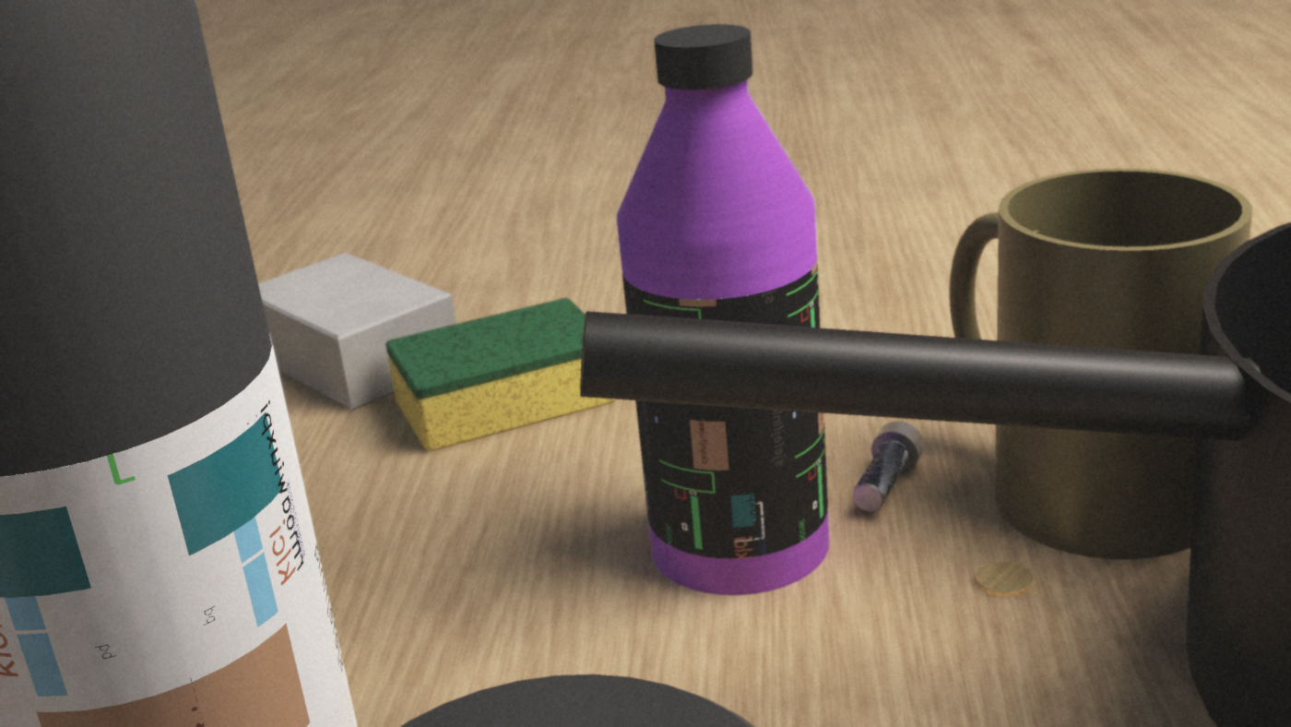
Could you estimate how far the block at (347, 324) is from the camera? (Unit: m) 0.649
I'm trying to tell which is farther from the camera, the sponge at (491, 374) or the coin at (1003, 578). sponge
Can you tell me whether the bolt at (888, 463) or point (38, 437) is closer to the camera? point (38, 437)
Does point (588, 685) appear deeper in the image than point (142, 606)? Return a boolean. false
